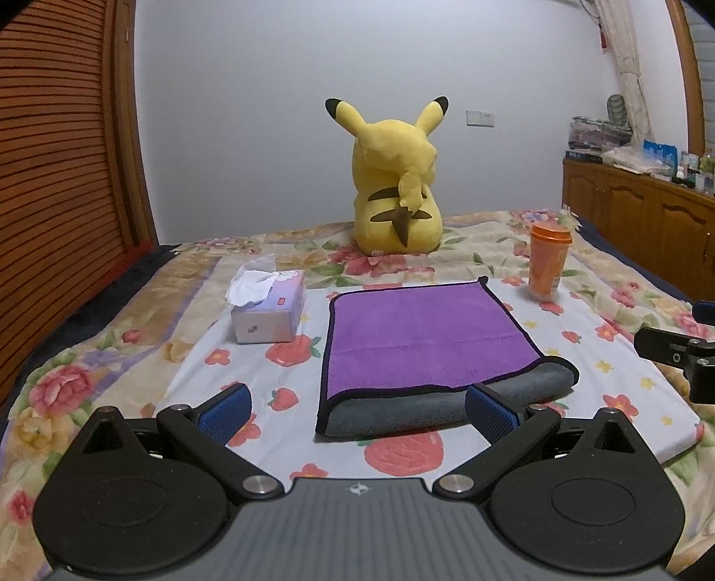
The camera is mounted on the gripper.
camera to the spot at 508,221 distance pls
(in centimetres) About 102.6 centimetres.
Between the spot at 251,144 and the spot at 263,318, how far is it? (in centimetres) About 148.1 centimetres.
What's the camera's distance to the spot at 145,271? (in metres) About 0.739 metres.
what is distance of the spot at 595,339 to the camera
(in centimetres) About 42.0 centimetres.
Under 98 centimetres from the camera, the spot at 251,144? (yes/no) No.
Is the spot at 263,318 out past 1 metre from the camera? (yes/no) No.
